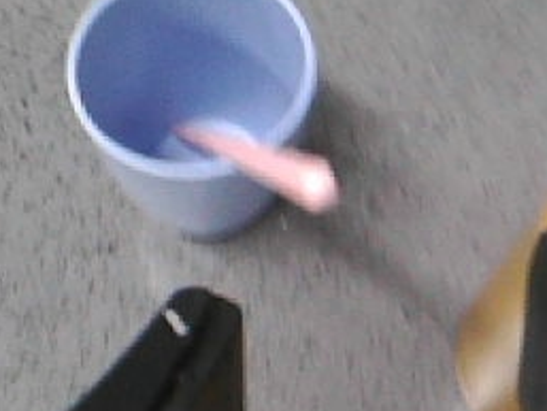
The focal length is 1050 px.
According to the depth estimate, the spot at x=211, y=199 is 34.8 cm from the camera.
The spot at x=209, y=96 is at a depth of 42.0 cm.
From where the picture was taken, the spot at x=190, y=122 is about 42.9 cm away.
